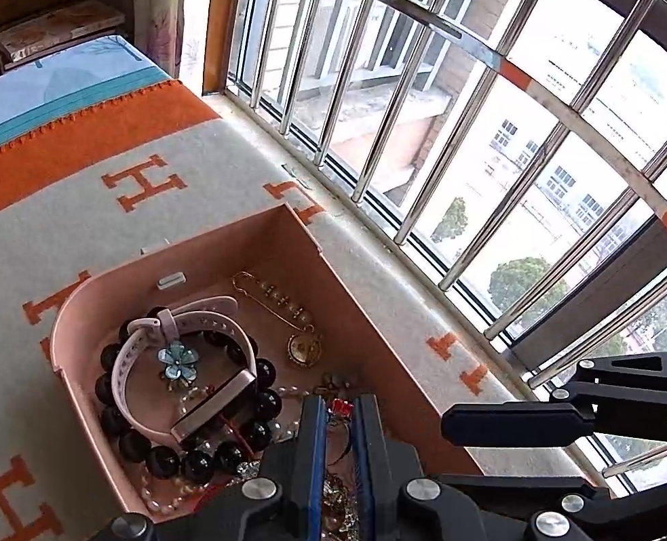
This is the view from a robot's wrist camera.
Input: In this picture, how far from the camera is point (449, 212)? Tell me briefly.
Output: Approximately 25.8 inches.
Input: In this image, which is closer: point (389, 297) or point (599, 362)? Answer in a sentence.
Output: That would be point (599, 362).
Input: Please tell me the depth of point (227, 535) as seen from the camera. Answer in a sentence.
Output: The depth is 2.5 inches.
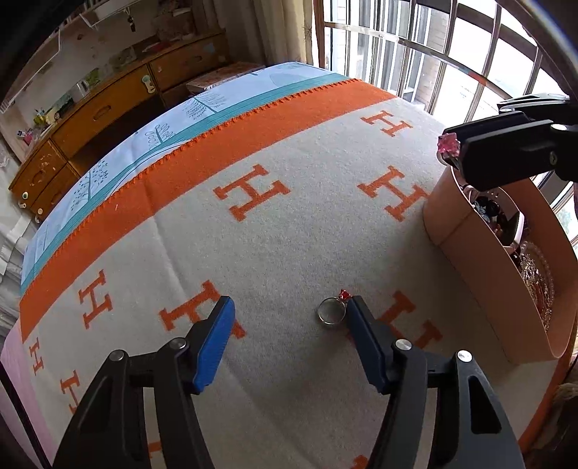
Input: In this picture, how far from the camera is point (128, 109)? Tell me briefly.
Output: Approximately 23.2 inches.
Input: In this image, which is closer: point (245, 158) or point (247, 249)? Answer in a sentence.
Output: That would be point (247, 249).
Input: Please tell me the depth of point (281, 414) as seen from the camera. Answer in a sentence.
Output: The depth is 3.8 inches.
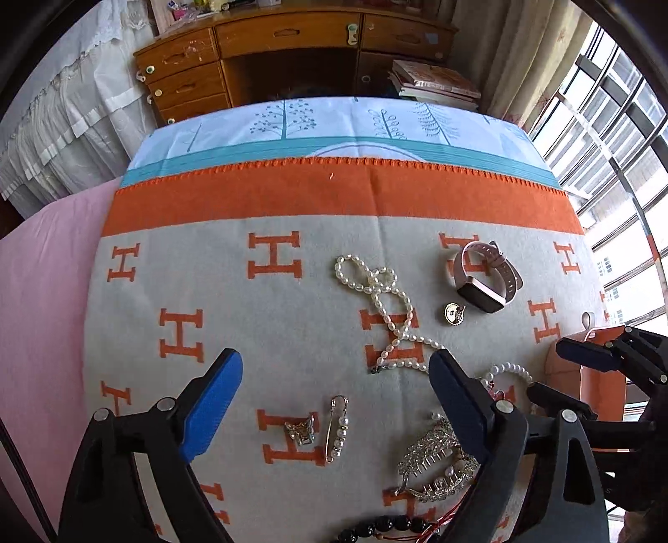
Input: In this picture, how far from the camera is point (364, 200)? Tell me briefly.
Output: Approximately 9.1 inches.
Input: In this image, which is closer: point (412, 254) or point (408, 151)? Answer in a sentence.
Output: That would be point (412, 254).
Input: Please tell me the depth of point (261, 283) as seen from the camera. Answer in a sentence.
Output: The depth is 8.0 inches.
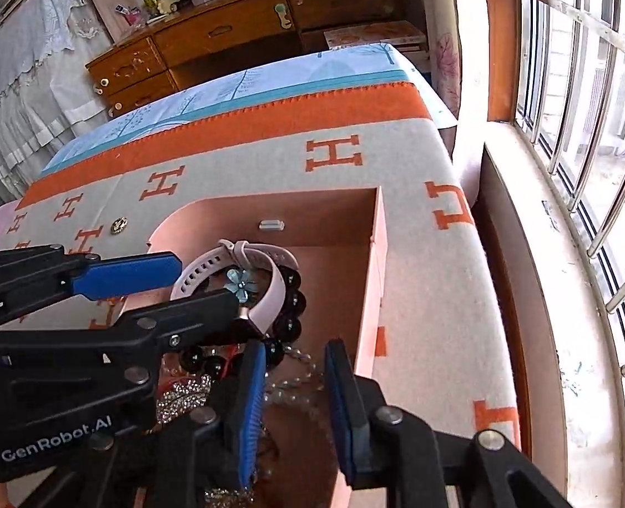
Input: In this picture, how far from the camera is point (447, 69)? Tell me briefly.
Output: Approximately 22.5 inches.
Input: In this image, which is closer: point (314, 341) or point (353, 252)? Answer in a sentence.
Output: That would be point (314, 341).
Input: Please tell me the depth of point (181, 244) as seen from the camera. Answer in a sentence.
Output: The depth is 8.0 inches.
